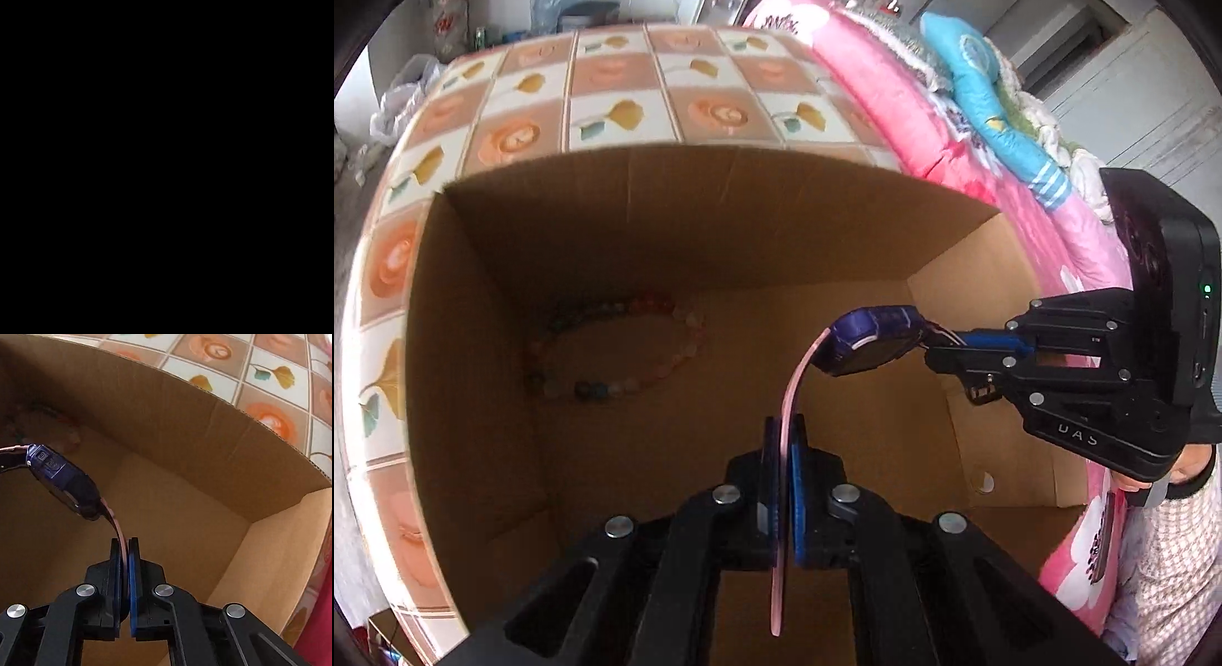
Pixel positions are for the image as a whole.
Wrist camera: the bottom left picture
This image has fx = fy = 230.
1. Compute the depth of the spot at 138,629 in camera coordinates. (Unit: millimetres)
I'd say 66 mm.
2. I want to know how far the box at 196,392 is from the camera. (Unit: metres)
Around 0.102 m.
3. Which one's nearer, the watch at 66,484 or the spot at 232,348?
I'd say the watch at 66,484.
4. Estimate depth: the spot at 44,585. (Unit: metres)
Looks like 0.169 m.
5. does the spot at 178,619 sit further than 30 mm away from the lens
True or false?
True
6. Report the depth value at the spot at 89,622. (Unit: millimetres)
Roughly 63 mm from the viewpoint.
